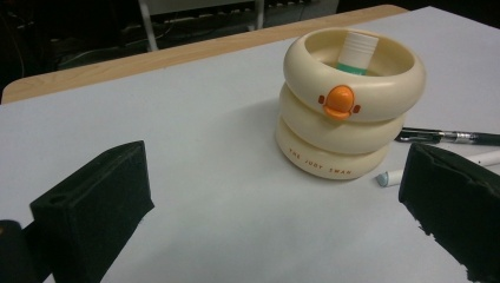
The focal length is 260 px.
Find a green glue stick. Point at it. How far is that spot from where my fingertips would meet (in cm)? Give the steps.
Where the fingertips would meet: pixel (271, 158), depth ≈ 11.4 cm
Green glue stick: pixel (360, 44), depth ≈ 20.4 cm
Forward = object depth − fingertip depth = 20.4 − 11.4 = 9.0 cm
Right of the fingertips ≈ 7.9 cm
Down from the fingertips ≈ -8.6 cm
Total distance = √(forward² + right² + down²) = √(9.0² + 7.9² + (-8.6)²) = 14.7 cm
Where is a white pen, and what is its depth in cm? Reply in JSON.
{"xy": [389, 178], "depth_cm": 21.4}
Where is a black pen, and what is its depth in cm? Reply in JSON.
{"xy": [412, 135], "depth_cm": 25.7}
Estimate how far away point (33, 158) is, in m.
0.233
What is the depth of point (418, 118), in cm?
29.0
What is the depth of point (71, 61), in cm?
153.4
